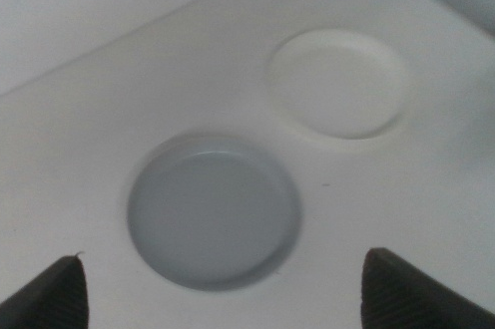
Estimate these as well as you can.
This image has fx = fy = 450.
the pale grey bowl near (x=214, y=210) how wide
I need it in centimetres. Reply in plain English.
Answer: The span of the pale grey bowl near (x=214, y=210) from edge to edge is 19.0 centimetres.
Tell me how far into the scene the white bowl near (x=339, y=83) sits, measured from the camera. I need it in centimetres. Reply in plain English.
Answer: From the lens, the white bowl near (x=339, y=83) is about 60.7 centimetres away.
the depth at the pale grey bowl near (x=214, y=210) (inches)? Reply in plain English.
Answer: The pale grey bowl near (x=214, y=210) lies at roughly 19.7 inches from the camera.
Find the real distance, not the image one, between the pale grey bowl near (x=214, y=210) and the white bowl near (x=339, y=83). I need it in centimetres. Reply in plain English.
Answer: The real-world distance between the pale grey bowl near (x=214, y=210) and the white bowl near (x=339, y=83) is approximately 25.8 centimetres.
